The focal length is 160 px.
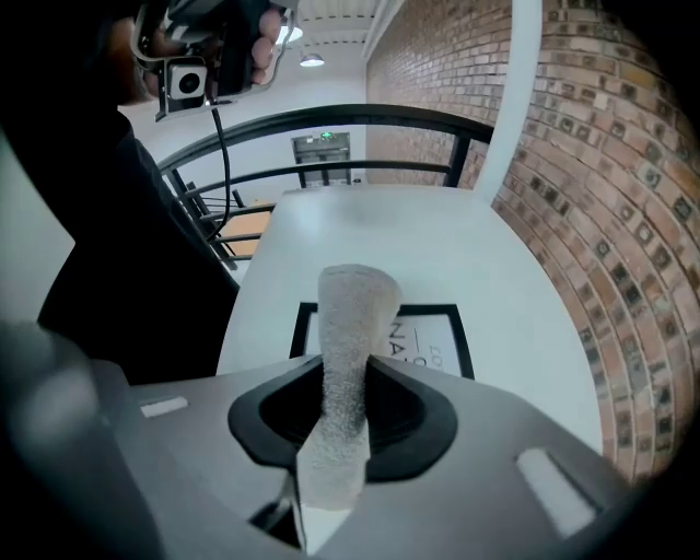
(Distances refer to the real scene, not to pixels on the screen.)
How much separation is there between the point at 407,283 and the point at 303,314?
0.143 metres

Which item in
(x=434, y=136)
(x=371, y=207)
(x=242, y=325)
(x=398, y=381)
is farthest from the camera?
(x=434, y=136)

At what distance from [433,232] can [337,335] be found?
0.280 metres

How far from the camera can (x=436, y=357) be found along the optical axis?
16.0 cm

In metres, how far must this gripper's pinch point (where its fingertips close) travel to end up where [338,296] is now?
0.039

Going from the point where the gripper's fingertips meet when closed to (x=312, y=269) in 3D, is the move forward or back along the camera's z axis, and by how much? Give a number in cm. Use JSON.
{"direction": "forward", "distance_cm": 13.3}

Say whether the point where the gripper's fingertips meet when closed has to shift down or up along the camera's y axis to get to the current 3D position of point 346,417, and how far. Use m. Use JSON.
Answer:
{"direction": "down", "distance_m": 0.031}

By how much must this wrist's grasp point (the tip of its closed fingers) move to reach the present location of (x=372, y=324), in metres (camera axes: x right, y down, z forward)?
(0.022, -0.020, 0.002)

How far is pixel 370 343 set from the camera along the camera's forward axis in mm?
104

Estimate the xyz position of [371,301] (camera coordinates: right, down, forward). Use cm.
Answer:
(1.5, 1.8, 11.3)

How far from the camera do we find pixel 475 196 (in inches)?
15.91

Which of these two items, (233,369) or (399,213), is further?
(399,213)

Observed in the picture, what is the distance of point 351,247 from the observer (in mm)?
266

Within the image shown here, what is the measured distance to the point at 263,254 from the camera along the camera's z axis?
10.47 inches

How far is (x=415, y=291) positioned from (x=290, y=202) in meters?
0.354

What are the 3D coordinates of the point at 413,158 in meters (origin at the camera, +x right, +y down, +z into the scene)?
(0.605, -1.119, 1.308)

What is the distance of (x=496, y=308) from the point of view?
187 mm

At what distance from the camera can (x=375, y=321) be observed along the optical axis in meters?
0.111

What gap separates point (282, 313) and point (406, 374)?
0.167 metres

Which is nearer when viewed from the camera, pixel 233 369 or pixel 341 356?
pixel 341 356

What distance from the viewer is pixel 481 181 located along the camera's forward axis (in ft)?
1.511

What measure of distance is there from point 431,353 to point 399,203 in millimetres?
321

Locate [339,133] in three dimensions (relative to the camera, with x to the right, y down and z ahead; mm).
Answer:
(-259, -3509, 3320)

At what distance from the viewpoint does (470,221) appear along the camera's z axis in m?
0.318

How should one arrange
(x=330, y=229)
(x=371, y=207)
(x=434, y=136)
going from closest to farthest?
(x=330, y=229), (x=371, y=207), (x=434, y=136)

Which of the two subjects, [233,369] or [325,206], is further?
[325,206]

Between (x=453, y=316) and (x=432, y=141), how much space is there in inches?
55.12
